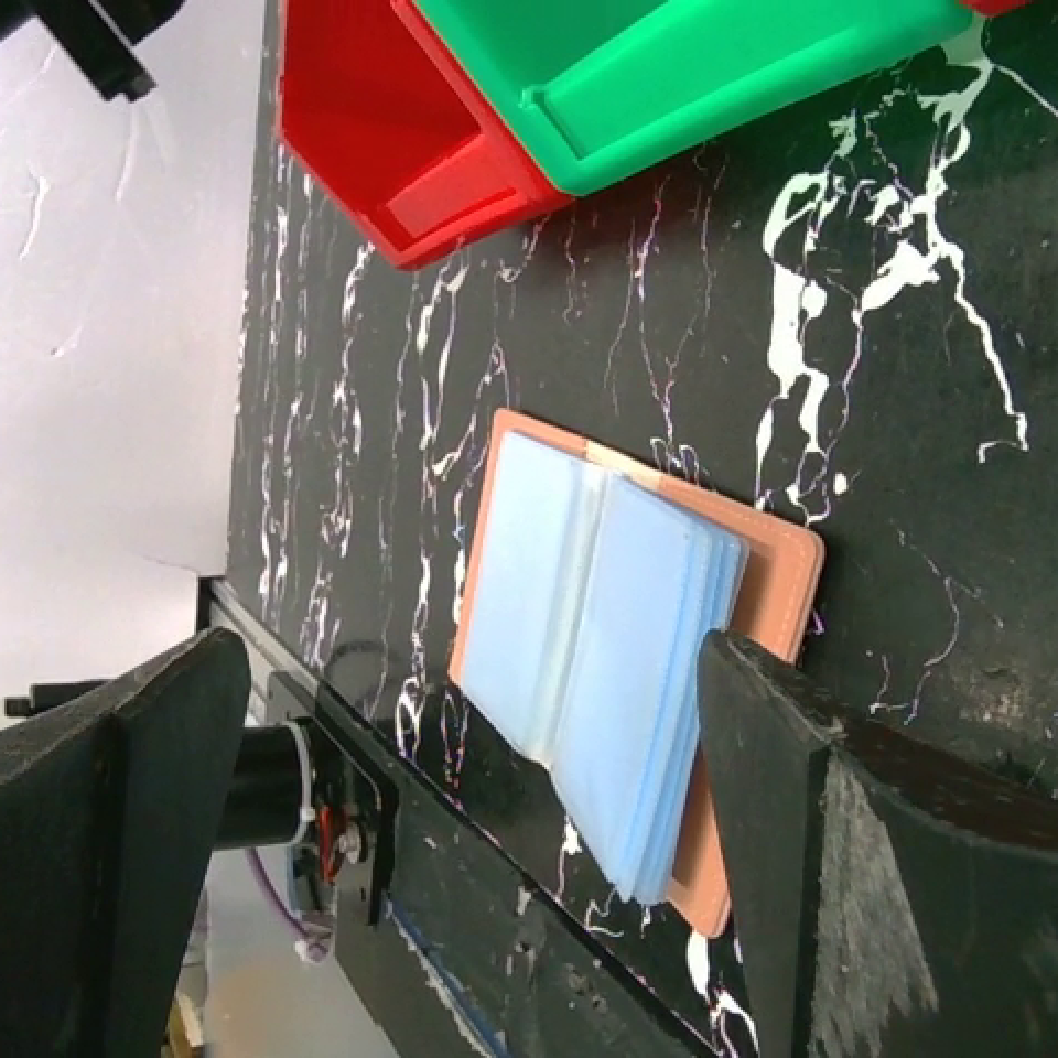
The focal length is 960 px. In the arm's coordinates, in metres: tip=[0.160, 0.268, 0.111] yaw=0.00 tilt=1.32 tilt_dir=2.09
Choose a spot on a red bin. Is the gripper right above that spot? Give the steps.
Red bin: pixel (400, 142)
Going straight down, the gripper lands at: (898, 649)
Offset right in the picture ≈ -0.176 m
Offset up in the picture ≈ 0.188 m
Picture right, in the arm's axes = (cos(yaw), sin(yaw)) = (cos(0.00), sin(0.00)) = (1.000, 0.000)
Picture up, in the arm's axes = (-sin(yaw), cos(yaw)) = (0.000, 1.000)
Move = offset right * picture right + offset up * picture up = -0.176 * (1.000, 0.000) + 0.188 * (0.000, 1.000) = (-0.176, 0.188) m
Target = tip + move = (0.160, 0.268) + (-0.176, 0.188) = (-0.016, 0.456) m
Distance to move = sqrt((-0.176)^2 + 0.188^2) = 0.258 m
Lined up (within 0.02 m)? 0.258 >= 0.02, so no
